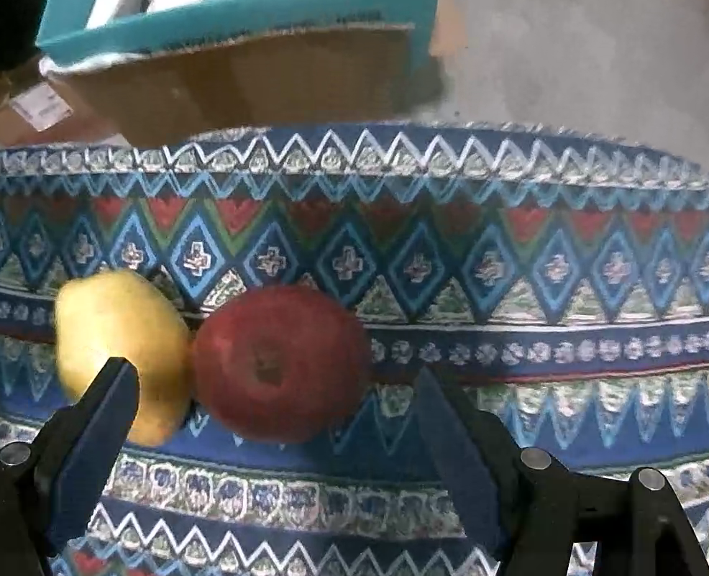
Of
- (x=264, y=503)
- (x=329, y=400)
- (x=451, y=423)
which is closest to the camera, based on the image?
(x=451, y=423)

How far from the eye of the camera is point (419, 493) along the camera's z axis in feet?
0.659

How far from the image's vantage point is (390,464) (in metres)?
0.204

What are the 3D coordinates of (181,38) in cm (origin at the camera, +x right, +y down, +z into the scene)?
(-13.4, -20.3, 29.9)

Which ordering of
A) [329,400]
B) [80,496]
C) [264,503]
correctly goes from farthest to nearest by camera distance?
[264,503] > [329,400] > [80,496]

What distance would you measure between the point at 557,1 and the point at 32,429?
1061 mm

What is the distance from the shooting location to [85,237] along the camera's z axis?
20.8 centimetres

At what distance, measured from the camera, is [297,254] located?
213 mm

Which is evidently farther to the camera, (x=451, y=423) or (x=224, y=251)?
(x=224, y=251)

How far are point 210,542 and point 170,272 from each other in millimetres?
143

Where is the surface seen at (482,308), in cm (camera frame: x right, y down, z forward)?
(6.3, 1.1, 21.3)

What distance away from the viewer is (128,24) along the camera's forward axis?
10.60 inches

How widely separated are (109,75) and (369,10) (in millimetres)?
239

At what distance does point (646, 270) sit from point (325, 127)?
0.190 meters

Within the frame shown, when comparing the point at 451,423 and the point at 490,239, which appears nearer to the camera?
the point at 451,423

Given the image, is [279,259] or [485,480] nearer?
[485,480]

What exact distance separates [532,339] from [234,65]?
0.321 m

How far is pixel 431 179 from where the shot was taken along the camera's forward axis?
209 millimetres

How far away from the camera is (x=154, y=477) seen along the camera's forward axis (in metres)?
0.200

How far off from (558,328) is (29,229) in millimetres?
299

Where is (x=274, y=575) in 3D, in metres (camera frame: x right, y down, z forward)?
(-0.033, 0.148, 0.190)

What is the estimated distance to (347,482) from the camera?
20.3cm

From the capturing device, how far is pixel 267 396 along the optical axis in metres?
0.155
